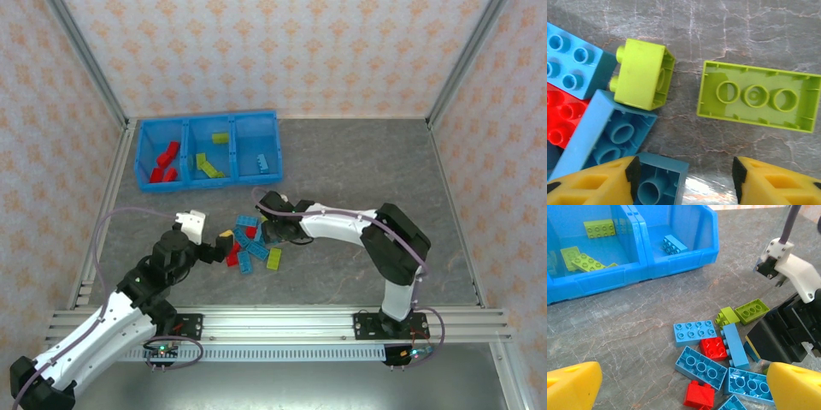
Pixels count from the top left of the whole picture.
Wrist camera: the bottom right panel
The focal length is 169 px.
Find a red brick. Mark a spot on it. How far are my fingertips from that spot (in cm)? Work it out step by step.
Where the fingertips would meet: pixel (684, 370), depth ≈ 9.4 cm
Red brick: pixel (699, 395), depth ≈ 19.5 cm
Forward = object depth − fingertip depth = 19.5 − 9.4 = 10.1 cm
Right of the fingertips ≈ 1.9 cm
Down from the fingertips ≈ 6.8 cm
Straight-line distance = √(forward² + right² + down²) = √(10.1² + 1.9² + 6.8²) = 12.3 cm
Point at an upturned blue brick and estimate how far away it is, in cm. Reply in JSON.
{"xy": [701, 366], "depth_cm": 22.8}
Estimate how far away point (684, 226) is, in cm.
41.7
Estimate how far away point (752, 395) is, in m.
0.22
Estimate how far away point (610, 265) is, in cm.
32.0
